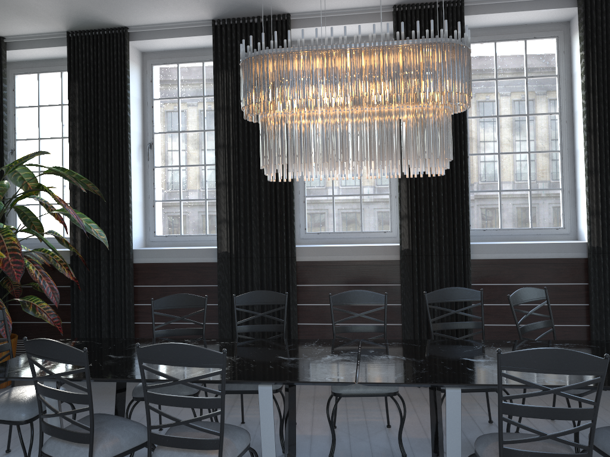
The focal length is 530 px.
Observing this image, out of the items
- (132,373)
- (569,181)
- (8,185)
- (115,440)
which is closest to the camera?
(115,440)

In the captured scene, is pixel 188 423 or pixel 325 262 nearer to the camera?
pixel 188 423

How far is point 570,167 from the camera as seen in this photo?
188 inches

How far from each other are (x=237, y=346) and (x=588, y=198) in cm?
311

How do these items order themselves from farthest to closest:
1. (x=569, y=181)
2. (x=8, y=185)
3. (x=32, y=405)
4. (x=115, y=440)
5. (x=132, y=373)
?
1. (x=569, y=181)
2. (x=8, y=185)
3. (x=32, y=405)
4. (x=132, y=373)
5. (x=115, y=440)

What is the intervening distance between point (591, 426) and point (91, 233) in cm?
388

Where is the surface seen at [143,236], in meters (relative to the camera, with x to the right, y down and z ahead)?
(-1.62, 0.29, 5.32)

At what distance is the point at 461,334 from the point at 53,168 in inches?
143

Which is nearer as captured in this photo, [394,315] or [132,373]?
[132,373]

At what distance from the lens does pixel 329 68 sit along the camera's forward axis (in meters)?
2.73

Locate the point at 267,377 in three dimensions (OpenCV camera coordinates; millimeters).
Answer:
(-181, 828, 2567)

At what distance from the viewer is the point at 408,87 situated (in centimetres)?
267

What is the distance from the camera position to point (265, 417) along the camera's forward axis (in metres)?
2.57

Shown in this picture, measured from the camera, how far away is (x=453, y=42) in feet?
8.75

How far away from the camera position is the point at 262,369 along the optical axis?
271 cm

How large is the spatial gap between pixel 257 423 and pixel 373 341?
46.7 inches

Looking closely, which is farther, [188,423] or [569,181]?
[569,181]

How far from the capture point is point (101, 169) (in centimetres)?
496

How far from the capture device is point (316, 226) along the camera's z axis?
511 cm

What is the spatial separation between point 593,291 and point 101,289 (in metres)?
4.31

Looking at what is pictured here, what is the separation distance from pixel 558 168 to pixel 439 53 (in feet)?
8.88

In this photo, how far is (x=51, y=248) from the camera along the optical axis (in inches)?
175

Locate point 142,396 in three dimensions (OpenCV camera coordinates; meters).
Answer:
(-1.01, 1.17, 3.27)
